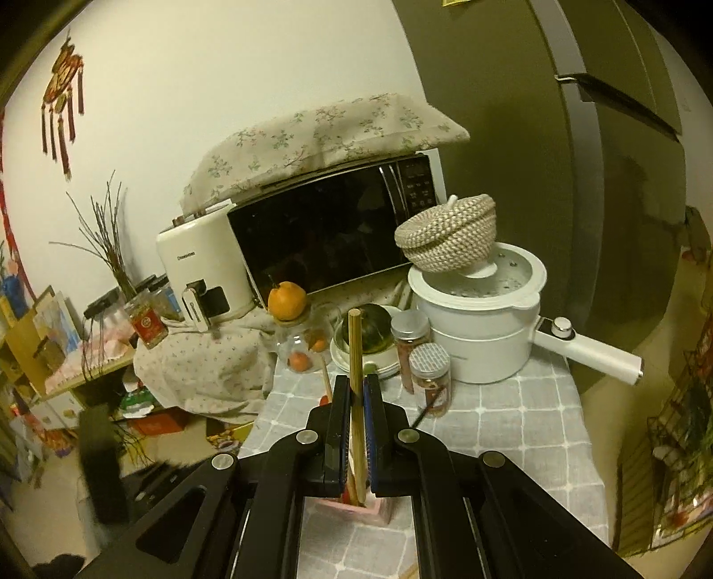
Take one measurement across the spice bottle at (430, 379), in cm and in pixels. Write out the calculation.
Real span ≈ 5.3 cm
Edge pixels: (413, 380), (450, 379)
Apparent span = sqrt((450 - 413)^2 + (380 - 379)^2) = 37 px
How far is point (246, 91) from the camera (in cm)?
58.9
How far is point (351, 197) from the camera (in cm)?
52.2
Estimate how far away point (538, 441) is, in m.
0.310
